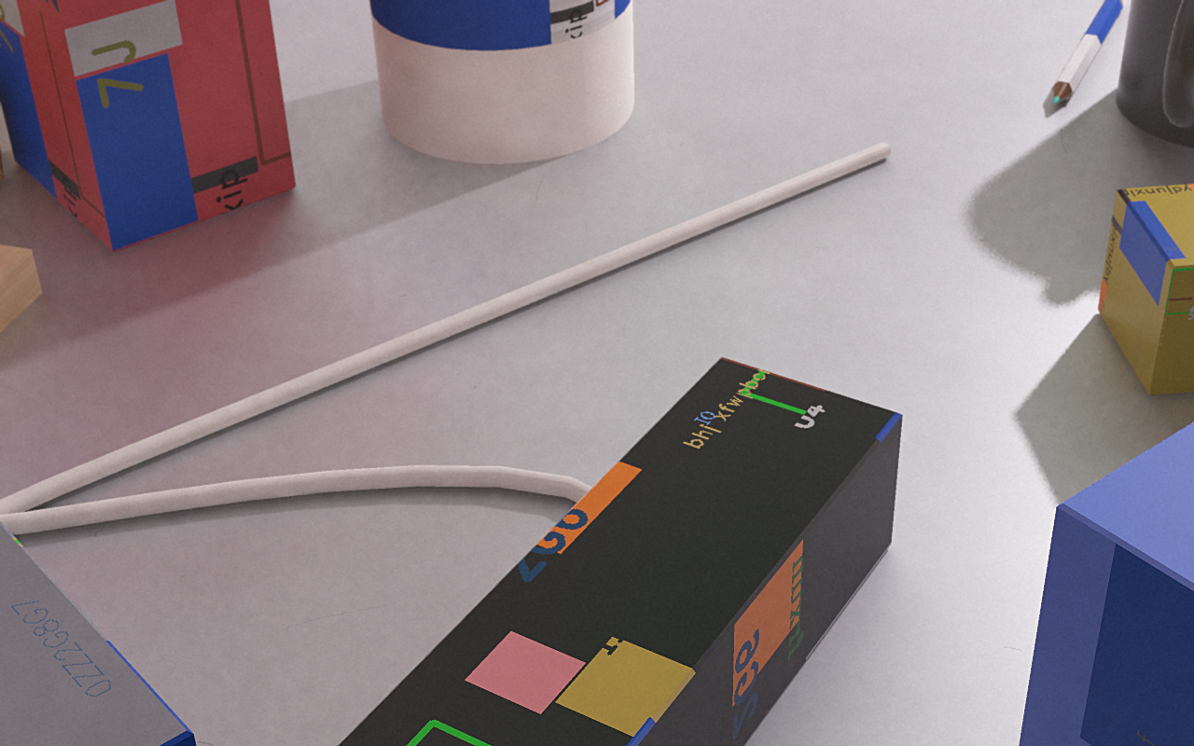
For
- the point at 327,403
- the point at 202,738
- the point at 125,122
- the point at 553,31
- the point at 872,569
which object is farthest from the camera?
the point at 553,31

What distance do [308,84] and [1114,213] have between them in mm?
296

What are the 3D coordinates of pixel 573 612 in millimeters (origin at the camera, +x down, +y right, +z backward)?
(46, -5, -333)

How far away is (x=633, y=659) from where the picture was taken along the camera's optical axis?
1.057 ft

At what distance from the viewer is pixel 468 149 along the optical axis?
0.57m

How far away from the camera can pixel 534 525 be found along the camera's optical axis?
0.42m

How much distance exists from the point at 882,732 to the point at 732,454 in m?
0.07

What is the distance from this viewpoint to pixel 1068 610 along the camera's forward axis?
0.32 m

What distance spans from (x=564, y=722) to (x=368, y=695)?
0.247 feet

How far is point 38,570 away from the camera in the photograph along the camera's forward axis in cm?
33.7

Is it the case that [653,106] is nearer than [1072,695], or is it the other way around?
[1072,695]

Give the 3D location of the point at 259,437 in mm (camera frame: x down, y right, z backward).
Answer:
(17, -87, -448)

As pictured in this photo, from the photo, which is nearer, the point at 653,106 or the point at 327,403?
the point at 327,403

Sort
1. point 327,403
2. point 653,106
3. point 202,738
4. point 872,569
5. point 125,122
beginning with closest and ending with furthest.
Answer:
point 202,738 → point 872,569 → point 327,403 → point 125,122 → point 653,106

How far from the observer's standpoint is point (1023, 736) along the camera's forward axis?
34.0 centimetres

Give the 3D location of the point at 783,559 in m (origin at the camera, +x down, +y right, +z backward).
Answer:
(0.037, 0.037, -0.345)

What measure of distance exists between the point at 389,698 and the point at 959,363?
0.21 meters

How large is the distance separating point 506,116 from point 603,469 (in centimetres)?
16.8

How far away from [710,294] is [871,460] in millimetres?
135

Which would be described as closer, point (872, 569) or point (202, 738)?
point (202, 738)

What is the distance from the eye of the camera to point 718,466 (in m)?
0.37

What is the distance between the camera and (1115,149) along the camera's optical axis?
565mm

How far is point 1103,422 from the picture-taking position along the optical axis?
443 millimetres
